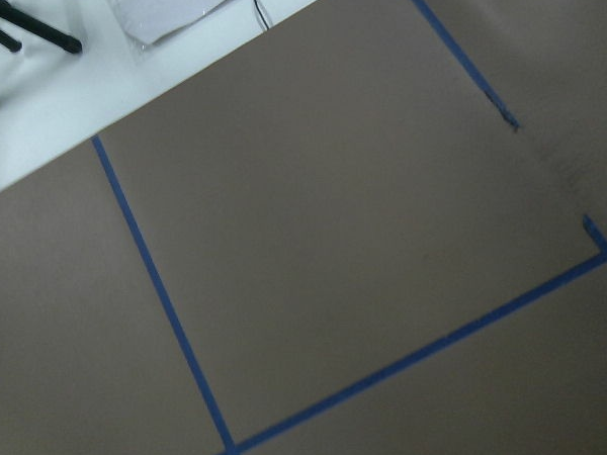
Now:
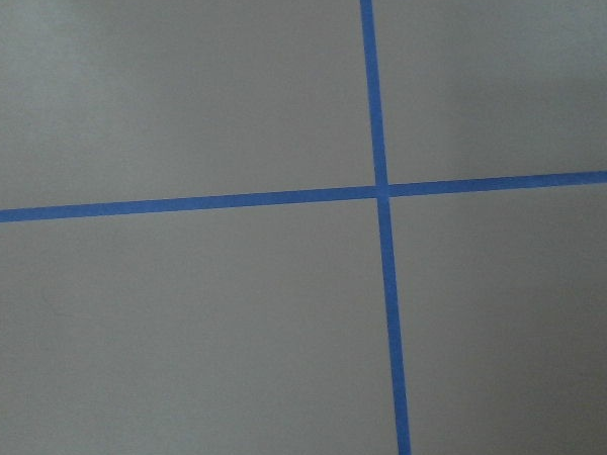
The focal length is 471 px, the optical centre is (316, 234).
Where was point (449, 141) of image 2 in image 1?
[271, 348]
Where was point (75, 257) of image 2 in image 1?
out of view
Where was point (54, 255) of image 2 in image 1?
out of view
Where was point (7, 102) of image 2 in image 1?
out of view
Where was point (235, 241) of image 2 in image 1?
out of view
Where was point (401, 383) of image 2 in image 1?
out of view
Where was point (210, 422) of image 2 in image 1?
out of view
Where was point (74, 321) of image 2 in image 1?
out of view
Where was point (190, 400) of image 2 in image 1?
out of view
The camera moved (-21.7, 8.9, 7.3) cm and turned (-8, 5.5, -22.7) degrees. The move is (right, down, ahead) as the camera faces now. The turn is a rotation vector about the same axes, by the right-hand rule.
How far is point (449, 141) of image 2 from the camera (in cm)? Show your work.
Match in image 1: (271, 348)
Lens distortion: small
Corrected for the turn = (271, 348) rotated by (8, -5.5, 22.7) degrees = (199, 249)
Disparity in x = 199 - 449 = -250 px
Pixels from centre = 199 - 316 = -117 px
Depth = (focal length · move right - pixels from centre · move ahead) / disparity = (471 · (-21.7) - (-117) · 7.3) / (-250) = (-10220.7 - (-854.1)) / (-250) = -9366.6 / (-250) = 37.5 cm
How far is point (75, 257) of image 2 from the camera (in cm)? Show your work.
Match in image 1: out of view, so can't triangulate
Depth by eye ≈ 37.4 cm
